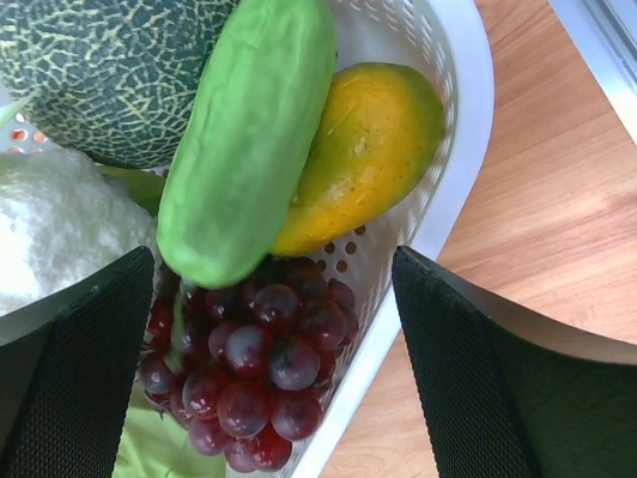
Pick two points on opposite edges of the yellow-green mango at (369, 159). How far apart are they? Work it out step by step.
True size ≈ 7.4 cm
Edge pixels: (342, 235), (403, 66)
Apparent size = √((403 − 342)² + (235 − 66)²) = 180 px
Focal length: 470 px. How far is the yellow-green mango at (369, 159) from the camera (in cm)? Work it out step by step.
Depth = focal length × true size ÷ apparent size = 470 × 7.4 ÷ 180 = 19.3 cm
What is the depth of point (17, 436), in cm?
7.1
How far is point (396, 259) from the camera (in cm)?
14.7
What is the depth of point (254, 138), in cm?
14.9
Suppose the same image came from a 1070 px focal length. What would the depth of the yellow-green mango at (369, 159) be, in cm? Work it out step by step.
Depth = focal length × true size ÷ apparent size = 1070 × 7.4 ÷ 180 = 44.0 cm
